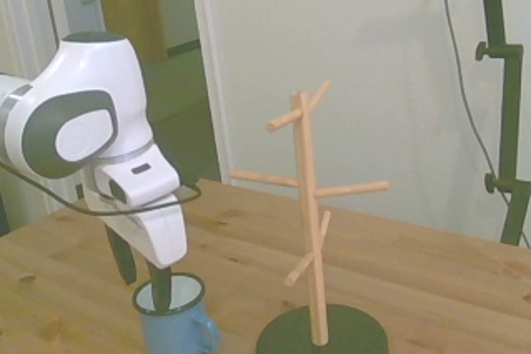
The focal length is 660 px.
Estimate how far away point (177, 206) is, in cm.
72.2
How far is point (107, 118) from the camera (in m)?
0.68
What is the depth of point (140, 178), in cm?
71.3
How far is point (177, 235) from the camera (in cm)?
72.2
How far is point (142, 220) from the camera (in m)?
0.70
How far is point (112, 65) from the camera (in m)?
0.69
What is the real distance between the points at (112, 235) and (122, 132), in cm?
19.4
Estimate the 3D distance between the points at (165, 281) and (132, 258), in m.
0.10
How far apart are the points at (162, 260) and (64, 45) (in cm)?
25.4
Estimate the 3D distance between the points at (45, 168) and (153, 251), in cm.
16.1
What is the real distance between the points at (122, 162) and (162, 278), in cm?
15.6
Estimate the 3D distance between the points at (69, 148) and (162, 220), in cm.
13.4
